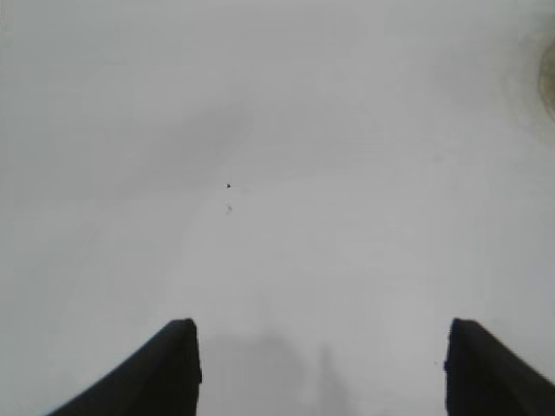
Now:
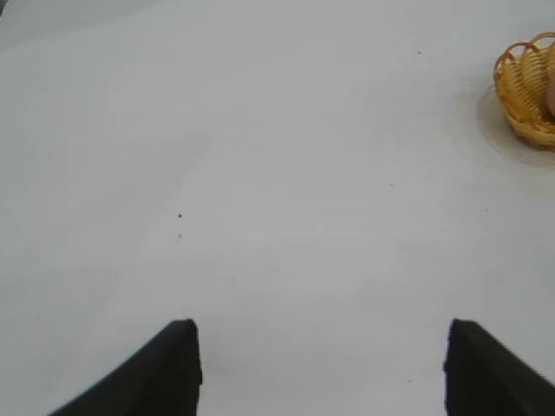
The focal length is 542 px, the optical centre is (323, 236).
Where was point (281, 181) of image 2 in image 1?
[328, 149]
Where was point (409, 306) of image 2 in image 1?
[446, 295]
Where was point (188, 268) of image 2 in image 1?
[243, 244]
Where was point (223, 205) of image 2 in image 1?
[272, 175]
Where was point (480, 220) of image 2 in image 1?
[525, 205]
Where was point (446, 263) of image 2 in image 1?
[485, 252]
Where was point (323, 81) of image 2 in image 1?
[374, 17]
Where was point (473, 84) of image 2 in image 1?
[540, 28]
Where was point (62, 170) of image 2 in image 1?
[113, 127]
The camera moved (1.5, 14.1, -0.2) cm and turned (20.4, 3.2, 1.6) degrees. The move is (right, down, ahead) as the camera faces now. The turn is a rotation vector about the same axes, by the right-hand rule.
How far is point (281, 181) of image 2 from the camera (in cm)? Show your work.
In image 1: (328, 149)
Lens distortion: small
Corrected for the turn = (328, 149) rotated by (-20.4, -3.2, -1.6) degrees = (298, 344)
Disparity in y = 344 - 181 = 163 px
Pixels from centre = 344 - 236 = 108 px
Depth = (focal length * move down - pixels from centre * move ahead) / disparity = (542 * 14.1 - 108 * (-0.2)) / 163 = (7642.2 - (-21.6)) / 163 = 7663.8 / 163 = 47.0 cm
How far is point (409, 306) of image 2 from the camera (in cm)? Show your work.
In image 1: (446, 295)
Lens distortion: small
Corrected for the turn = (446, 295) rotated by (-20.4, -3.2, -1.6) degrees = (431, 502)
Disparity in y = 502 - 306 = 196 px
Pixels from centre = 502 - 236 = 266 px
Depth = (focal length * move down - pixels from centre * move ahead) / disparity = (542 * 14.1 - 266 * (-0.2)) / 196 = (7642.2 - (-53.2)) / 196 = 7695.4 / 196 = 39.3 cm
